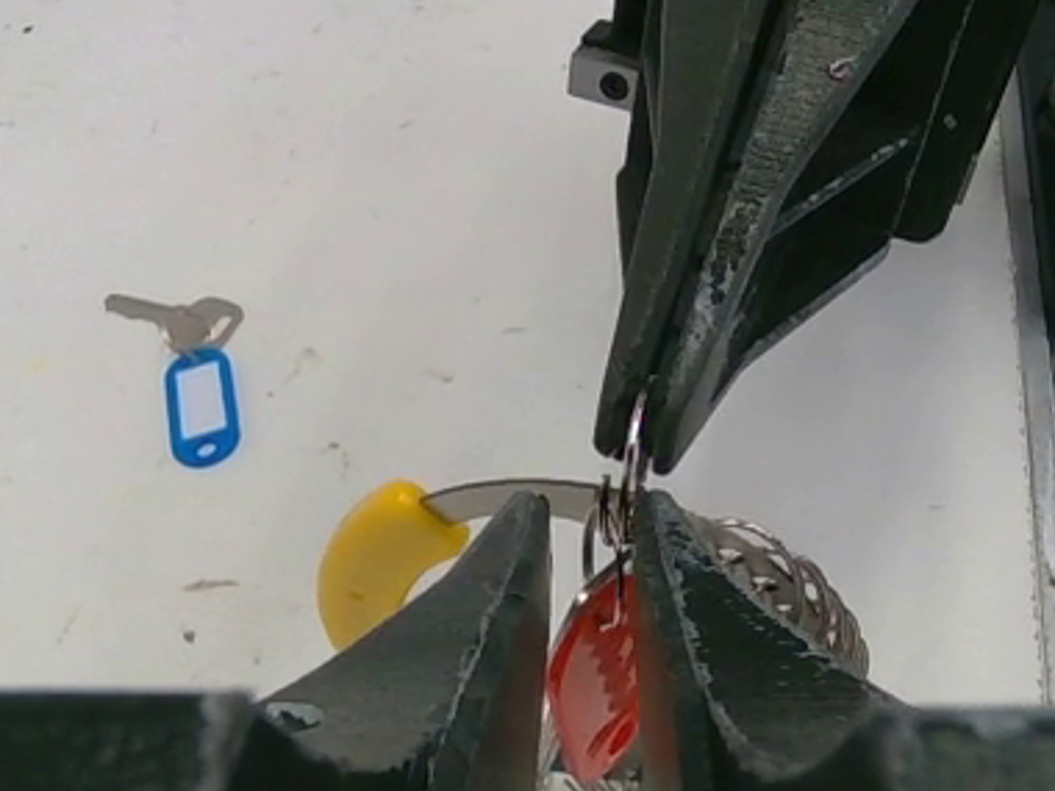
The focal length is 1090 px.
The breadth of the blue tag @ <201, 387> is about 0.9 in.
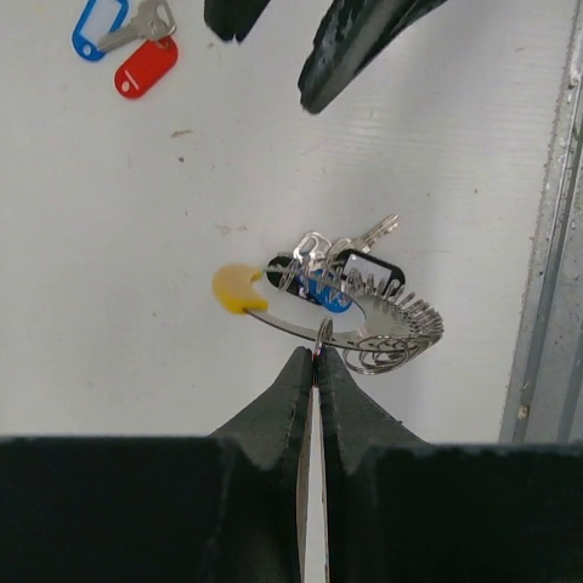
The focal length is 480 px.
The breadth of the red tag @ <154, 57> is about 0.9 in.
